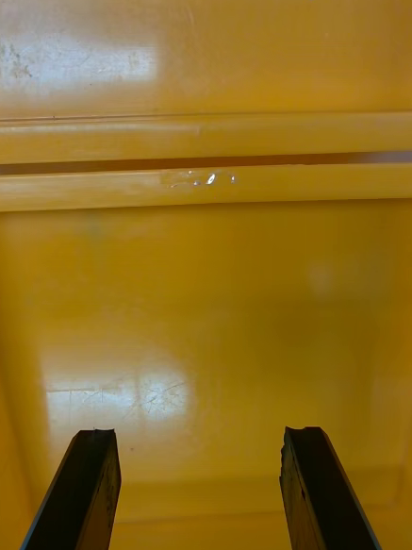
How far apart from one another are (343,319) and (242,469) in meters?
0.144

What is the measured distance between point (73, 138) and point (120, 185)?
1.01 inches

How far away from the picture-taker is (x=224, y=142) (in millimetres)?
148

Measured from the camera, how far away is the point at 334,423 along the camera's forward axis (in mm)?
282

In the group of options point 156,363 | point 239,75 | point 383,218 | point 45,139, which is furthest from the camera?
point 156,363

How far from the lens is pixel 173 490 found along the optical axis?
296 mm

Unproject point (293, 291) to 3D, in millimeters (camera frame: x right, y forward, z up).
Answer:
(57, 242, -11)

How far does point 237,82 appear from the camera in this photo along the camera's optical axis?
198 mm

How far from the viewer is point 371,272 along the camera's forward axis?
0.789ft

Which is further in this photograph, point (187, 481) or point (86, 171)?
point (187, 481)

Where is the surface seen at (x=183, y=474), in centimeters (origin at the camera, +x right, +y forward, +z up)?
(-1.8, 29.1, -15.5)

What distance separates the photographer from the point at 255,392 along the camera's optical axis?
268 mm

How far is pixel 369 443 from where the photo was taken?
0.954 ft

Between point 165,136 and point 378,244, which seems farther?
point 378,244

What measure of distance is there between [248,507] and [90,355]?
7.30 inches

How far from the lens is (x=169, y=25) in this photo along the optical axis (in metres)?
0.187

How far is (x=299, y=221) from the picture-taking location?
0.226 metres

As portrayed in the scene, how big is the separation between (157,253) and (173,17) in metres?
0.127

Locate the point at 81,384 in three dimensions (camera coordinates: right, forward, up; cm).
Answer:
(-8.7, 25.8, -7.6)

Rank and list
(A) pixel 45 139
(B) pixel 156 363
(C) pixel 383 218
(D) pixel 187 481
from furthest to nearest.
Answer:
(D) pixel 187 481 > (B) pixel 156 363 > (C) pixel 383 218 > (A) pixel 45 139

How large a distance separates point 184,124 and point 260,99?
7.7 cm

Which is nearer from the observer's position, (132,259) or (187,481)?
(132,259)

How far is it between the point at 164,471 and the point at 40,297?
165 millimetres
